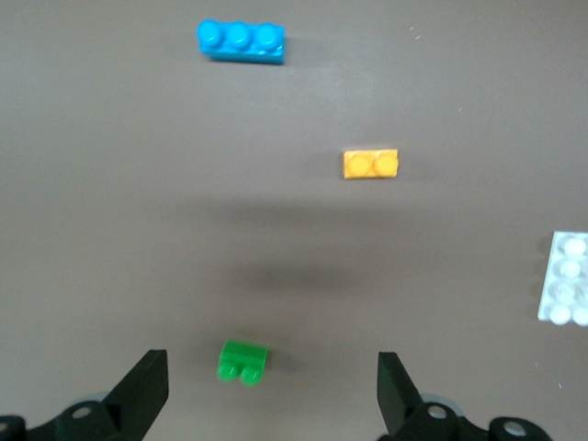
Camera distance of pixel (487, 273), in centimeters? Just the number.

48.9

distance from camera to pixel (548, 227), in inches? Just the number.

18.6

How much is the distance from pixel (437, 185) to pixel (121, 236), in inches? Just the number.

17.0

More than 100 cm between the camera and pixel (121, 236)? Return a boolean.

false

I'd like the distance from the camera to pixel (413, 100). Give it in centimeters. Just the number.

43.9

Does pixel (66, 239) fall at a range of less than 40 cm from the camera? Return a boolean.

false

